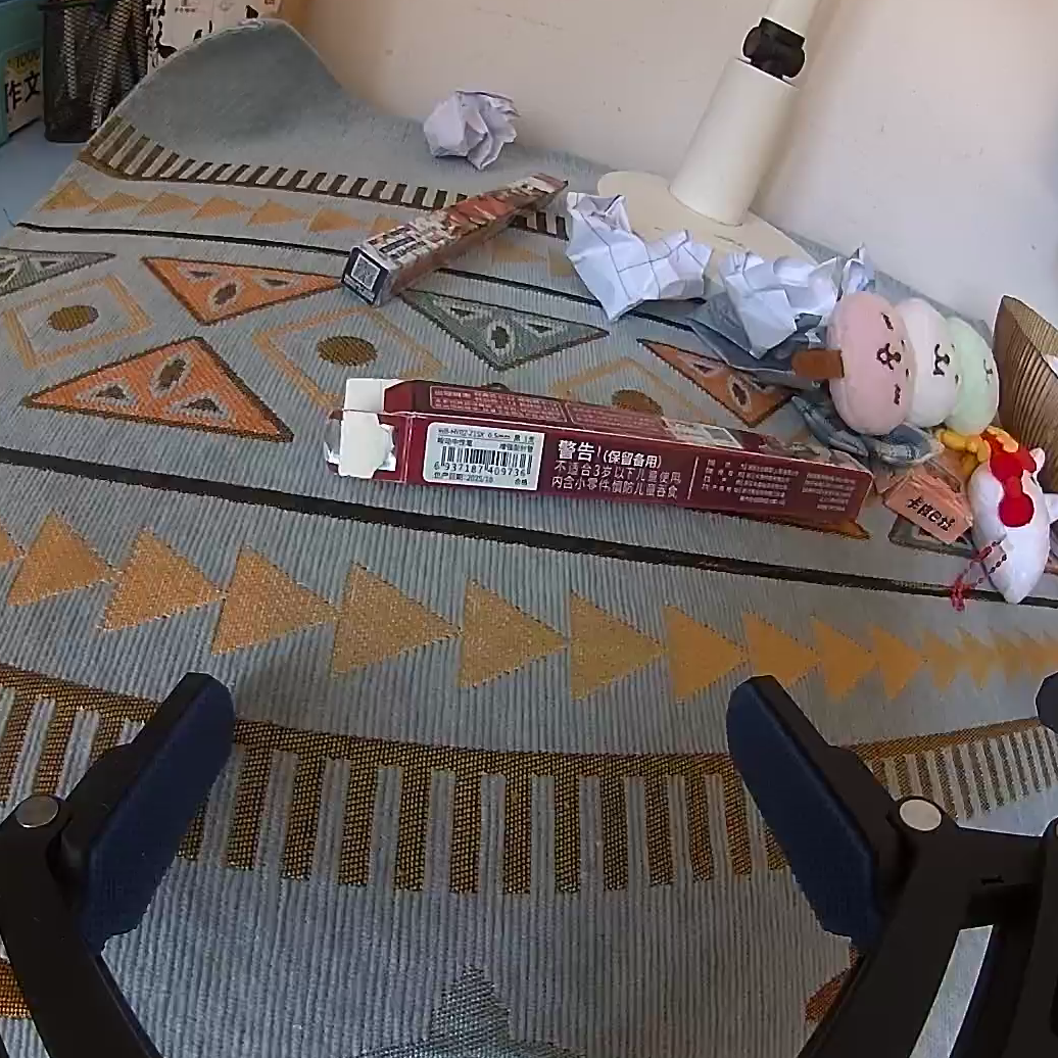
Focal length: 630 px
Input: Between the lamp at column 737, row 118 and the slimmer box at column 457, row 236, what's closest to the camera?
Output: The slimmer box.
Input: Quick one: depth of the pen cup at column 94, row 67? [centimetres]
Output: 25.9cm.
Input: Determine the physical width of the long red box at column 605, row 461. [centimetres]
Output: 2.6cm.
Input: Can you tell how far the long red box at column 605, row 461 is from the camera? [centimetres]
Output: 16.8cm.
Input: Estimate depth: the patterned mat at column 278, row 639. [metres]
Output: 0.128m.
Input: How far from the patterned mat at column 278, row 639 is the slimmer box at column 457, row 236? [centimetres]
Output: 17.0cm.
